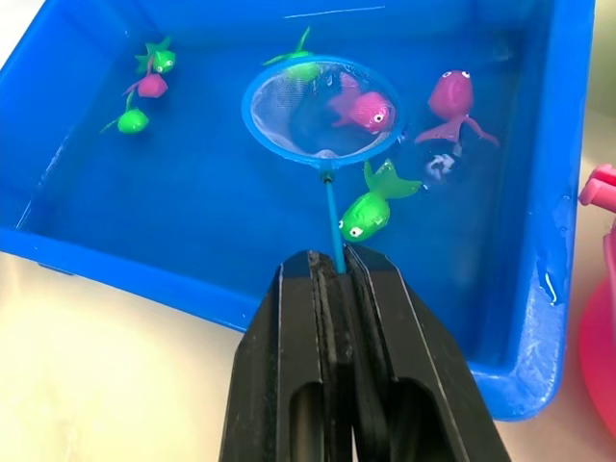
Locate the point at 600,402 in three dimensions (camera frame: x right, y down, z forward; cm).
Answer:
(9.9, 5.9, 12.6)

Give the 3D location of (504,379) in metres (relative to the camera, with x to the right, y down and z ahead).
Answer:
(0.050, 0.039, 0.095)

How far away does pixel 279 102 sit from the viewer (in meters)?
0.181

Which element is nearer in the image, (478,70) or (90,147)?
(478,70)

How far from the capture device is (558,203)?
0.109 metres

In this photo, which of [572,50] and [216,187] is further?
[216,187]

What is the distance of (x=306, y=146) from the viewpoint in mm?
185

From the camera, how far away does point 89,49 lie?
269mm

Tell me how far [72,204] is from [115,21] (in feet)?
0.463

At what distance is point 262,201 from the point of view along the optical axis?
0.681ft

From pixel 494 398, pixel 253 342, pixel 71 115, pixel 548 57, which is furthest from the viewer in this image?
pixel 71 115

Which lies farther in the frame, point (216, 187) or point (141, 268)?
point (216, 187)

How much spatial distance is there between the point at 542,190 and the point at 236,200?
150 millimetres

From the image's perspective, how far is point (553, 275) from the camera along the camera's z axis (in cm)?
10.1

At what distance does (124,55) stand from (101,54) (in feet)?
0.056

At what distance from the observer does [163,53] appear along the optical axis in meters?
0.269

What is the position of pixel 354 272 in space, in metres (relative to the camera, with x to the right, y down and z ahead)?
(0.010, 0.009, 0.078)

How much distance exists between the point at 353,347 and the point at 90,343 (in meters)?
0.219

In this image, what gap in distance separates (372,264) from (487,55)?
6.86 inches

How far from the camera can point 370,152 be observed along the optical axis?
0.159 meters

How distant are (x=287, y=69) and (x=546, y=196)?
12.3cm

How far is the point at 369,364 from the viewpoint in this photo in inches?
2.41

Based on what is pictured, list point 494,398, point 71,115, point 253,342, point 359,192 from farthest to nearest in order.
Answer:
point 71,115 → point 359,192 → point 494,398 → point 253,342
